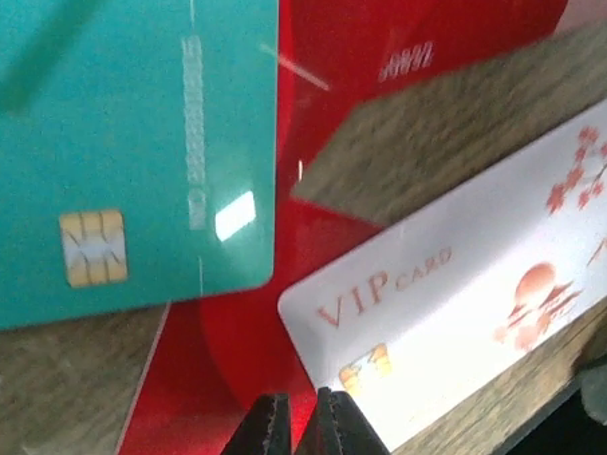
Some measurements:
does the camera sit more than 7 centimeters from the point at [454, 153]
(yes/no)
Yes

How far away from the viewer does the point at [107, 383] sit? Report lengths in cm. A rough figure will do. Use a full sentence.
The estimated depth of the point at [107, 383] from the camera is 9 centimeters.

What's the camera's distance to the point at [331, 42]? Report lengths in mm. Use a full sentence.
The range from the camera to the point at [331, 42] is 82 millimeters.

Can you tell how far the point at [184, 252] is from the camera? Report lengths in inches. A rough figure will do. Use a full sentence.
Along the camera's viewing axis, the point at [184, 252] is 3 inches out.

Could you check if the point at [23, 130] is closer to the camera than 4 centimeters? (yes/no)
No

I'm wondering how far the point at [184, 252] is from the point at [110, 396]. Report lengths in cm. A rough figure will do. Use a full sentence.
The vector from the point at [110, 396] to the point at [184, 252] has a length of 3 centimeters.

